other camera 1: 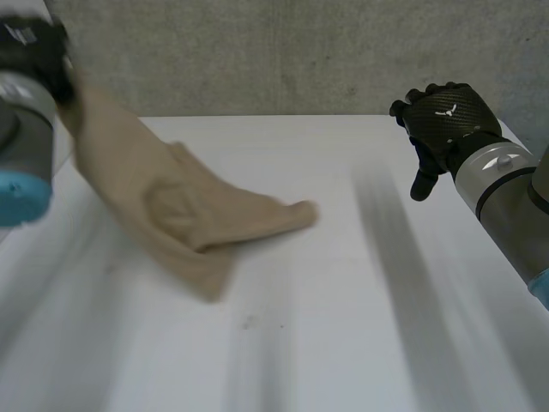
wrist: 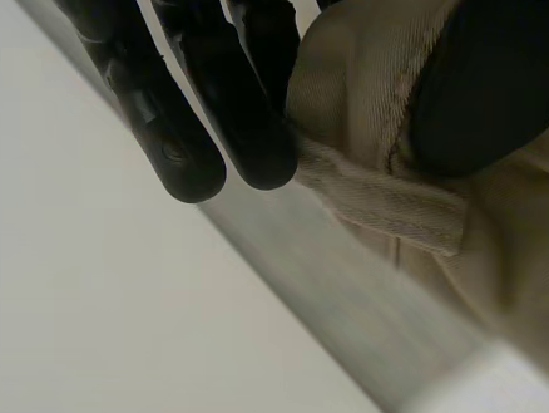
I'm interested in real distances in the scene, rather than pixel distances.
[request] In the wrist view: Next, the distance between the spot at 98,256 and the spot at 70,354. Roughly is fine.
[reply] 0.10 m
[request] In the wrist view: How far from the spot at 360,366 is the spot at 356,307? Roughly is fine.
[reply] 0.08 m
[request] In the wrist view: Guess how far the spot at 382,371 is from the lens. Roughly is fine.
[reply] 0.65 m
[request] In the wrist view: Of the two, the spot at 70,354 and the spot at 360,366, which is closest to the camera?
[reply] the spot at 70,354
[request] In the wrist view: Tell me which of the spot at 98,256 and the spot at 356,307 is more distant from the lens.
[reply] the spot at 356,307
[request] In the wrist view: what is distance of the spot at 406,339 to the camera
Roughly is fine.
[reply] 0.63 m
